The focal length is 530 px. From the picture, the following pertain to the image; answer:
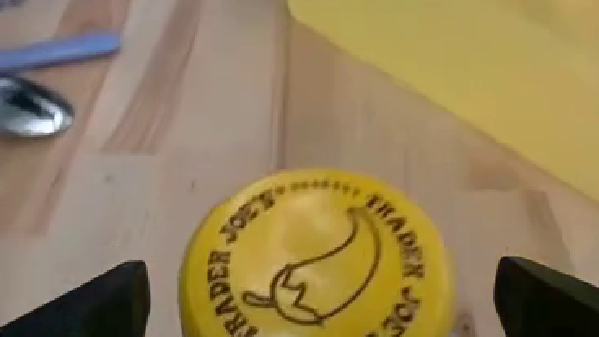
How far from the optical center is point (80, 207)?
23.3 cm

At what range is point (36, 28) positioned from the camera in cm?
32.1

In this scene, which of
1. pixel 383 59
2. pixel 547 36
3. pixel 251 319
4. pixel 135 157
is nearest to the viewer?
pixel 251 319

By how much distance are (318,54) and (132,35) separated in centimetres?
11.1

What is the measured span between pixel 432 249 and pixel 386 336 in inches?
0.73

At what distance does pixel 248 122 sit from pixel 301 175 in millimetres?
166

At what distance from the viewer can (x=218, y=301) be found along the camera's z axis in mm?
87

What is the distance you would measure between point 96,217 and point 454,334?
0.510 feet

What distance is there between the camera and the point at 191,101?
0.279m

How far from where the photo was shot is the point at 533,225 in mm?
228

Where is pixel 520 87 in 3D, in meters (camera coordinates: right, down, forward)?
(0.094, -0.034, 0.230)

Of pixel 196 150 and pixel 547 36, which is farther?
pixel 196 150

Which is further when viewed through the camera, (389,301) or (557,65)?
(557,65)

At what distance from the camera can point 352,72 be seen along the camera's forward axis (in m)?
0.295

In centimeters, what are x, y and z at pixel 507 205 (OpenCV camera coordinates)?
(9.1, 1.7, 23.5)

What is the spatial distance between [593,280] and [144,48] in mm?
255

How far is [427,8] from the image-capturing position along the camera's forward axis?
0.800 feet

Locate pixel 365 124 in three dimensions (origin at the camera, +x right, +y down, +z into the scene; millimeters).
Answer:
(33, -22, 269)

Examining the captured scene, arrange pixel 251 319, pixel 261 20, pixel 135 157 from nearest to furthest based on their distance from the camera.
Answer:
pixel 251 319, pixel 135 157, pixel 261 20

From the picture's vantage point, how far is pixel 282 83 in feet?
0.947

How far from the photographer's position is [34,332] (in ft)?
0.234

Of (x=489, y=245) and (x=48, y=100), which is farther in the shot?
(x=48, y=100)

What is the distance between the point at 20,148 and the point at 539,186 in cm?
24.5
